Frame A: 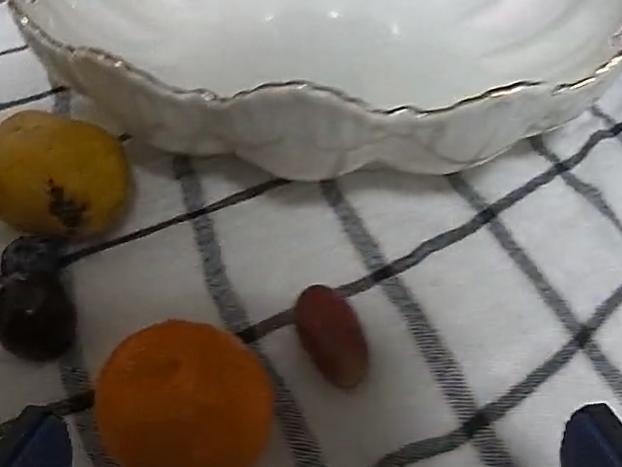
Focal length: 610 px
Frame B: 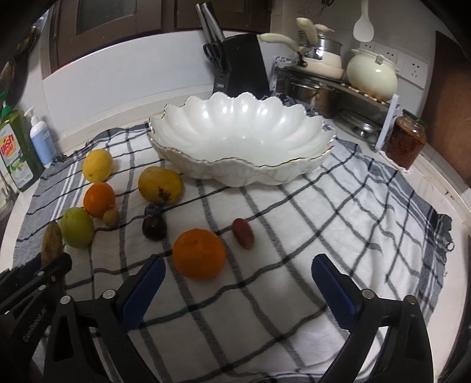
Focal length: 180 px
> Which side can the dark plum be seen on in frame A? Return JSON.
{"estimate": "left"}
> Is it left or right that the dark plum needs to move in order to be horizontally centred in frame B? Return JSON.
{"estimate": "right"}
